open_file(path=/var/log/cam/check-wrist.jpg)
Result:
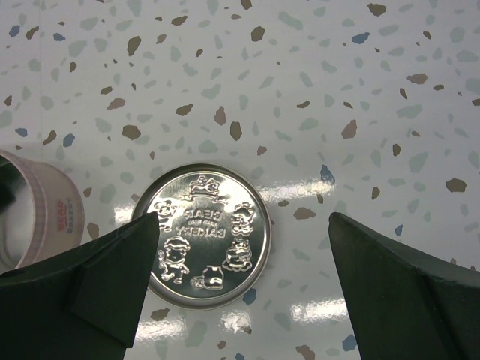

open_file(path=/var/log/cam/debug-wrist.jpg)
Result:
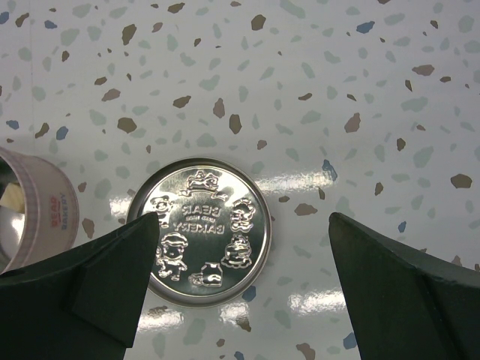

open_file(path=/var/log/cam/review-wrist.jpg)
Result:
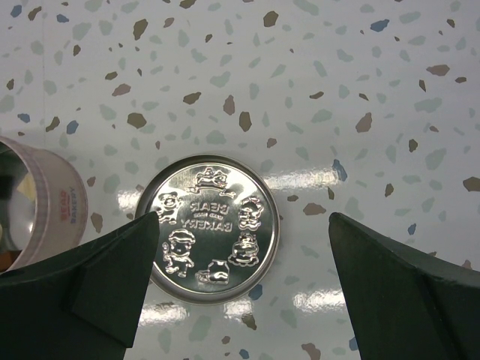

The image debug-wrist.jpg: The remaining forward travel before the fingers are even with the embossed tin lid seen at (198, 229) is 67 mm.
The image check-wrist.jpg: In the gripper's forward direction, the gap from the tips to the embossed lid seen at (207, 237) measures 64 mm.
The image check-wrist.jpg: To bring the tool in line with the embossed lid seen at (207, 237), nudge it left.
